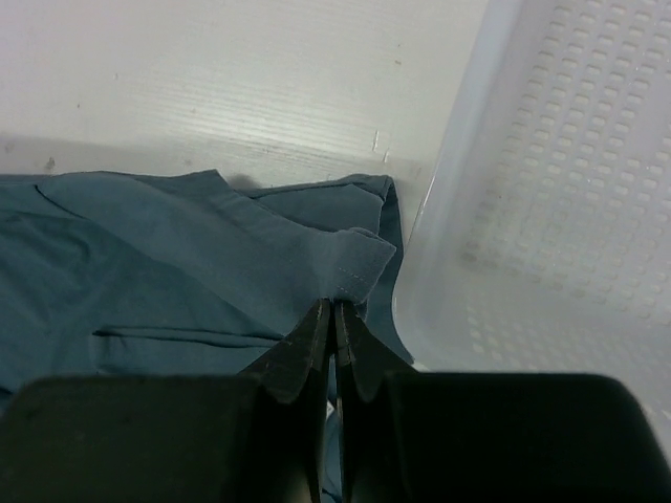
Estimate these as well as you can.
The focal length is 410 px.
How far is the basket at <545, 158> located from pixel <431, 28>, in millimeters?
Around 118 mm, point to point.
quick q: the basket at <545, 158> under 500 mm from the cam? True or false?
true
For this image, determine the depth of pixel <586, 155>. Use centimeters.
I'd estimate 27.9 cm.
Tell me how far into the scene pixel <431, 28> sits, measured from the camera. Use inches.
10.9 in or so.
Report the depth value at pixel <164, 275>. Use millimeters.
Maybe 332 mm.
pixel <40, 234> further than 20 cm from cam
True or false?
true
